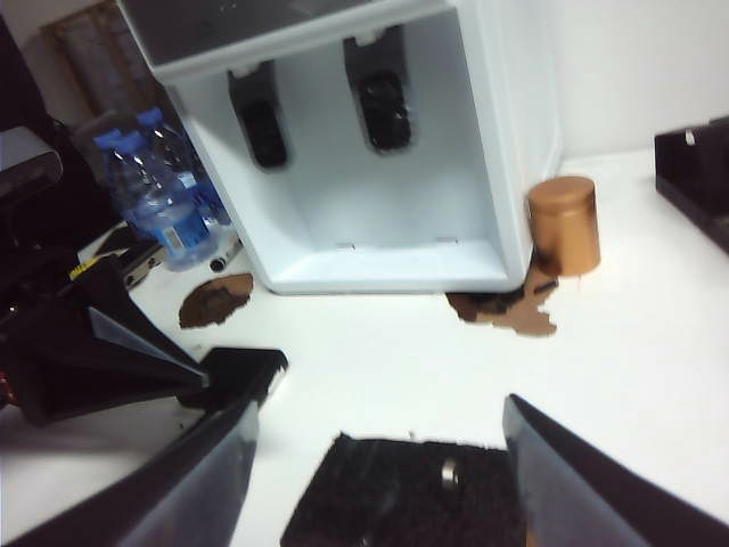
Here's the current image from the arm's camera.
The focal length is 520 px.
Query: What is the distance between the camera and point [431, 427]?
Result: Around 31.6 cm.
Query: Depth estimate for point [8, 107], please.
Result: Around 90.9 cm.
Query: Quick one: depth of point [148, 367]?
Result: Around 24.1 cm.
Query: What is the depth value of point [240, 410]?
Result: Around 10.3 cm.
